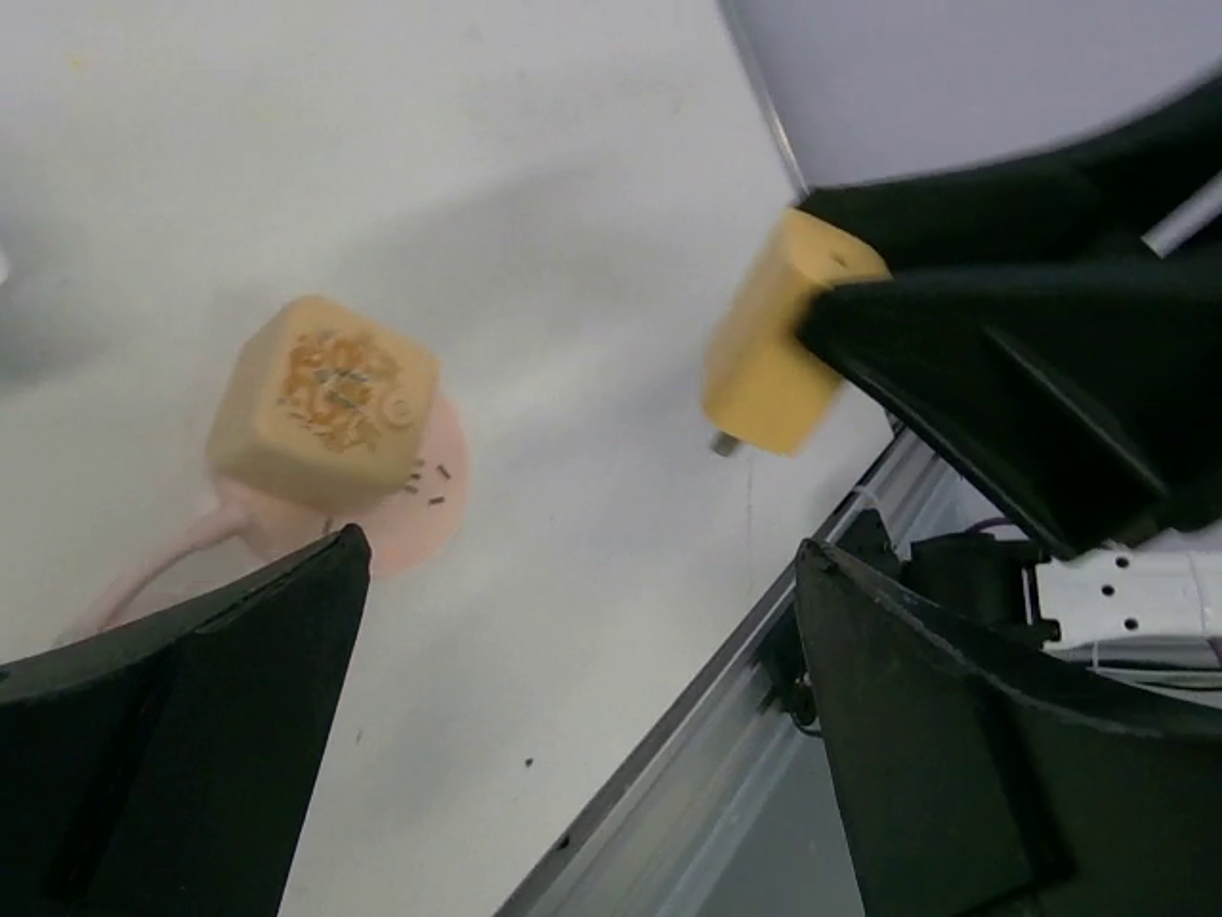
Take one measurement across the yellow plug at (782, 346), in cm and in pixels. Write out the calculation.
True span ≈ 5.8 cm
Endpoints: (734, 444), (841, 229)
Apparent span = √((841 - 734)² + (444 - 229)²) = 240 px
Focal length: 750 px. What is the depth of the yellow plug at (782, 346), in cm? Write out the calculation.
Depth = focal length × true span / apparent span = 750 × 5.8 / 240 = 18.1 cm
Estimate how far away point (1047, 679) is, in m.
0.080
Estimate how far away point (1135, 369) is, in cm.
14.4
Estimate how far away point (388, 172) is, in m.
0.378
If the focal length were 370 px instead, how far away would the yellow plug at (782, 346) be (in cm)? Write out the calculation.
Depth = focal length × true span / apparent span = 370 × 5.8 / 240 = 8.9 cm
